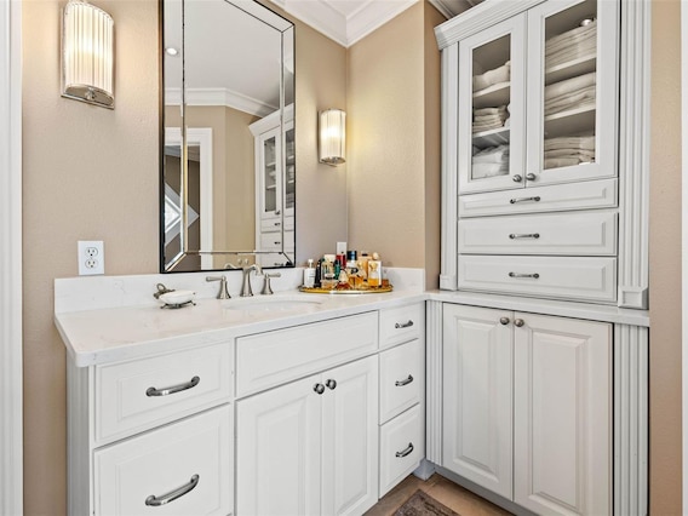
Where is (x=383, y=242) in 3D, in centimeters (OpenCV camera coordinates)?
(22, -8, 202)

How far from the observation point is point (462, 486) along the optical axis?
1699 mm

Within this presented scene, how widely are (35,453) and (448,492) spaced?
63.6 inches

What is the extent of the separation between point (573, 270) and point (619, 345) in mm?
338

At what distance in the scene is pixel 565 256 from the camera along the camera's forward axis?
1.48 meters

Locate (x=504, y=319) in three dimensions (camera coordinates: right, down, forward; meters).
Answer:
(0.66, 0.25, 1.49)

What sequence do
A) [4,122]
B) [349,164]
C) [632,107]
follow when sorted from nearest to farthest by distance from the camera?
[4,122]
[632,107]
[349,164]

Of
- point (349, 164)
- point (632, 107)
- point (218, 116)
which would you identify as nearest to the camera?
point (632, 107)

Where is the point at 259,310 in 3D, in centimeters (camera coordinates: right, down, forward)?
(-37, 23, 163)

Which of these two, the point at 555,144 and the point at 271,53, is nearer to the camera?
the point at 555,144

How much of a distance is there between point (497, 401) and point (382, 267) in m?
0.84

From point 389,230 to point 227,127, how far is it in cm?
96

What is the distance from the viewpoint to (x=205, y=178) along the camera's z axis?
159 centimetres

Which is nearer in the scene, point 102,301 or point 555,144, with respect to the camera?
point 102,301

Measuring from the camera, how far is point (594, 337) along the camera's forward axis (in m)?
1.27

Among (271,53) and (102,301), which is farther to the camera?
(271,53)

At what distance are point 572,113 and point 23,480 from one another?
2343 mm

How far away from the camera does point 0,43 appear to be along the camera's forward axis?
110 cm

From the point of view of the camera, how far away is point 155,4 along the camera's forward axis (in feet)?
4.70

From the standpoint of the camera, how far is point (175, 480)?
91 cm

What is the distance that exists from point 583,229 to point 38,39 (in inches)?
79.8

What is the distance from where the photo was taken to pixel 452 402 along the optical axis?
1678 mm

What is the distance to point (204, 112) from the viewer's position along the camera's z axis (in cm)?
159
